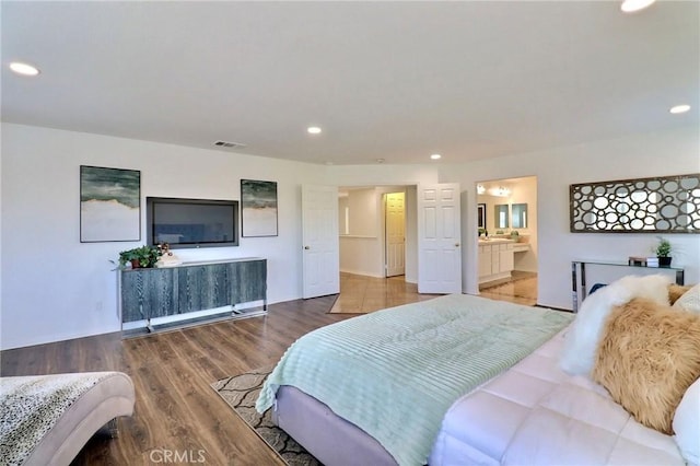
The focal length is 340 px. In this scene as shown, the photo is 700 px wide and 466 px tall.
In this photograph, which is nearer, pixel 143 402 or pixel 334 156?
pixel 143 402

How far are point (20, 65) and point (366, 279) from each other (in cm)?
645

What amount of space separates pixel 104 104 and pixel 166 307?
2.31 m

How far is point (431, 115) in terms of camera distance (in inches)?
134

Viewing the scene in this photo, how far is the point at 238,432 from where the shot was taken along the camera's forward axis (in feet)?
6.93

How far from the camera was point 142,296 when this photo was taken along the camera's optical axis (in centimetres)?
394

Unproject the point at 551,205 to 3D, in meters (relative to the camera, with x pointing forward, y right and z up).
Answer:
(5.00, 2.94, 0.41)

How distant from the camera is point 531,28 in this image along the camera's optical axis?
1935 millimetres

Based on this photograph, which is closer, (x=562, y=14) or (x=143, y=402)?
(x=562, y=14)

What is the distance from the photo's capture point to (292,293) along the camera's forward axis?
5.78 meters

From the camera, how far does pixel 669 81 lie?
8.79ft

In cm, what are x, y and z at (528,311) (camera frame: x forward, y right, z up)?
(248, 129, -56)

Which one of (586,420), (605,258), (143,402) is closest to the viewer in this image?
(586,420)

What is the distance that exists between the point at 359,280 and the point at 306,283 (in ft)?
6.74

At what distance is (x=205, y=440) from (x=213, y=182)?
144 inches

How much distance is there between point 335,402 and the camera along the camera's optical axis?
164cm

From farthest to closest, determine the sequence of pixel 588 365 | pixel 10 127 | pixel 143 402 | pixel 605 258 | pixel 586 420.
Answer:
pixel 605 258 > pixel 10 127 > pixel 143 402 > pixel 588 365 > pixel 586 420

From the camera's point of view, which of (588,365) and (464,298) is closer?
(588,365)

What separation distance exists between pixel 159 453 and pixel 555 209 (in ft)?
17.4

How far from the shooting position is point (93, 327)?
405 cm

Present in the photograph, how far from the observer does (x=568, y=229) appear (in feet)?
15.9

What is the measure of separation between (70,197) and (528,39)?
4.67 m

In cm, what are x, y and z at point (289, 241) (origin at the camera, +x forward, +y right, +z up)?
(577, -102, -14)
